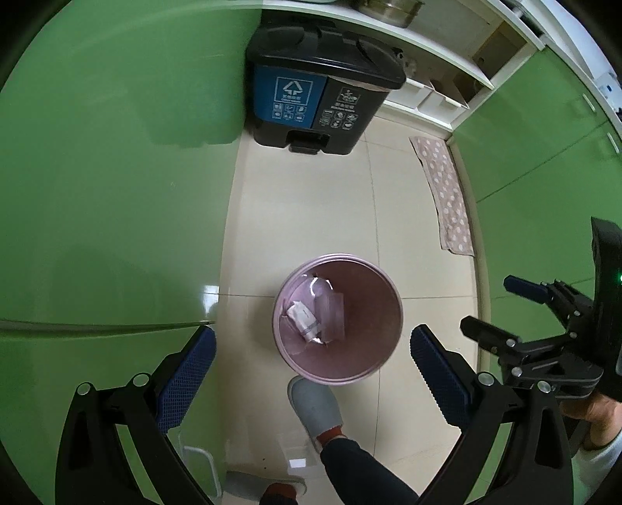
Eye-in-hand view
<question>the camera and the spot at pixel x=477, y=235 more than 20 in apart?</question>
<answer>yes</answer>
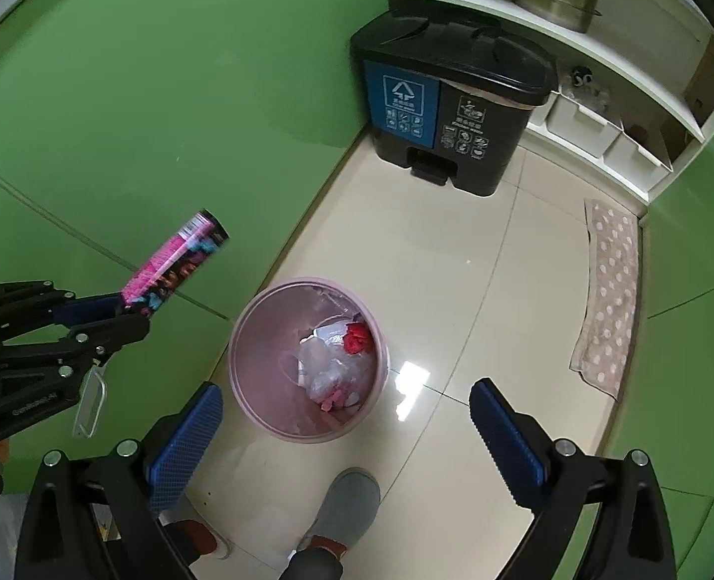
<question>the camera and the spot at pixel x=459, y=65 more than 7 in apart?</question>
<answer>yes</answer>
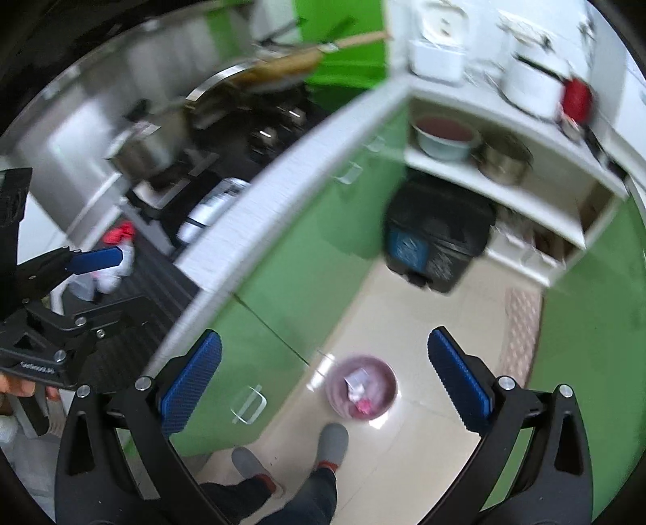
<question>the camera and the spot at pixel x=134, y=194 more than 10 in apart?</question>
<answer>yes</answer>
